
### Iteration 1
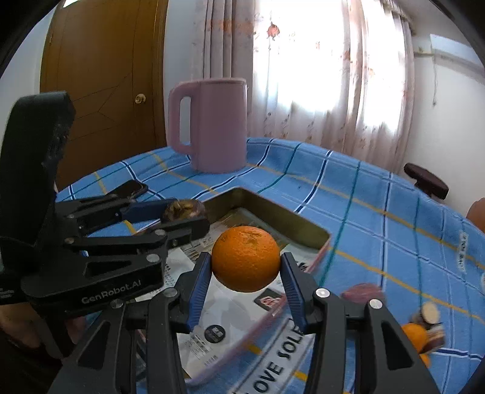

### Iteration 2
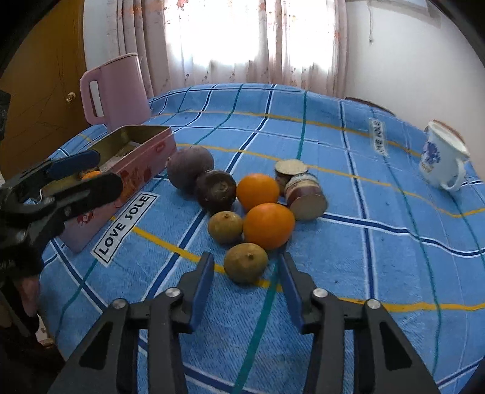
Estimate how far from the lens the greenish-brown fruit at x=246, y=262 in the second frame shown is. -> 11.0 centimeters
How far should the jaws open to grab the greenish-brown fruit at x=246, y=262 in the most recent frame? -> 2.7 centimeters
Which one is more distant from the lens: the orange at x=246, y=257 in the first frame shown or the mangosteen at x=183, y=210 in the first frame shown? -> the mangosteen
